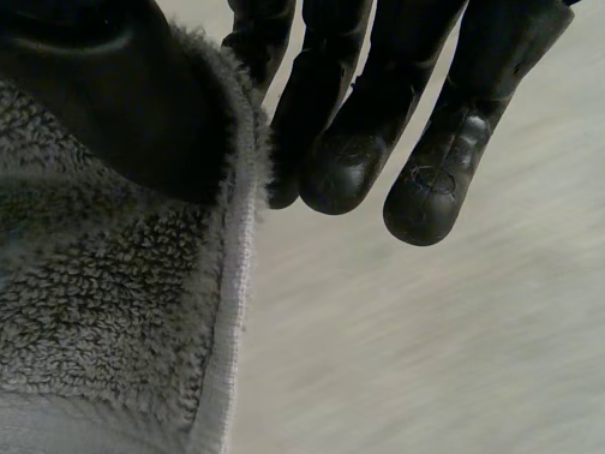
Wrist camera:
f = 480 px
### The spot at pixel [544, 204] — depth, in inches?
Seen from the camera, the spot at pixel [544, 204] lies at a depth of 22.4 in.

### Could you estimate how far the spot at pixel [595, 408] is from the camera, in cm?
The spot at pixel [595, 408] has a depth from the camera of 54.4 cm.

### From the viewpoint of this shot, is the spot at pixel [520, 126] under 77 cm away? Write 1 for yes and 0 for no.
1

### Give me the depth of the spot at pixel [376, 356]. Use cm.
The depth of the spot at pixel [376, 356] is 57.0 cm.

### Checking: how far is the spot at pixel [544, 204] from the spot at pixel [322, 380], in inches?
The spot at pixel [544, 204] and the spot at pixel [322, 380] sit about 13.2 in from each other.

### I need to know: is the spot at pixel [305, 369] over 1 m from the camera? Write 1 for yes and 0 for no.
0

